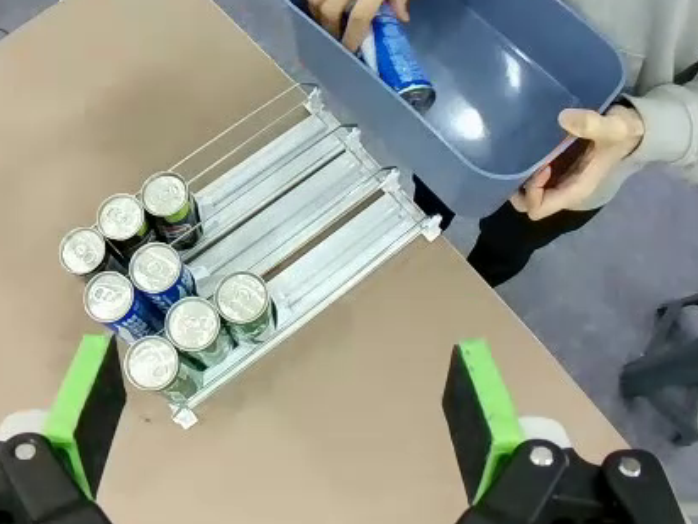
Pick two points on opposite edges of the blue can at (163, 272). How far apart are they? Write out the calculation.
Actual size ≈ 5.0 cm
Endpoints: (139, 289), (181, 261)
Size in the image = √((181 − 139)² + (289 − 261)²) = 50 px
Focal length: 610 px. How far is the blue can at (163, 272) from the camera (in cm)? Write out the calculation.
Distance from the camera = focal length × actual size / size in the image = 610 × 5.0 / 50 = 61.0 cm
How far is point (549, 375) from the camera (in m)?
0.64
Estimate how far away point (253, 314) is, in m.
0.56
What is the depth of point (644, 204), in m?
1.66
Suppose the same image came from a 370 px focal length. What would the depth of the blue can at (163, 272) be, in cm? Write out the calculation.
Distance from the camera = focal length × actual size / size in the image = 370 × 5.0 / 50 = 37.0 cm
